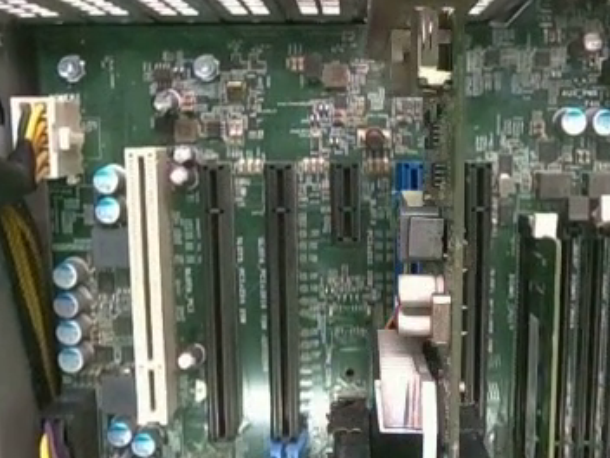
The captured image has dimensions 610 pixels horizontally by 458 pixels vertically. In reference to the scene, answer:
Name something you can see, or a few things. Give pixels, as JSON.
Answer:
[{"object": "gpu", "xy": [408, 427]}]

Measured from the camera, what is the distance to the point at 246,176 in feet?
0.72

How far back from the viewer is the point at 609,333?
0.22m

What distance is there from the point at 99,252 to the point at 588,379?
163 mm

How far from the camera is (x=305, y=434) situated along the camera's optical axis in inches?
8.91

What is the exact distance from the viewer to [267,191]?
211 mm

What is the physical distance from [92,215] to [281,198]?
6.1 centimetres

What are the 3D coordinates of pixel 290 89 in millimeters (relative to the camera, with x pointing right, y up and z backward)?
(-4, 44, -214)

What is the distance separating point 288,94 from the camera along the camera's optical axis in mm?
215

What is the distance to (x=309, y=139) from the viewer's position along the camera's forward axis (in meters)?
0.22

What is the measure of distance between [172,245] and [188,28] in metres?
0.07

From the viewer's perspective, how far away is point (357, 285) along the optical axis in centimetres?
22.0

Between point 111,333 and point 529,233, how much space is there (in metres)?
0.14

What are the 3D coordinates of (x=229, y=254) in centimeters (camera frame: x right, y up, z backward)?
(-2.4, -0.8, -22.0)

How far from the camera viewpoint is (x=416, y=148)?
21.4cm
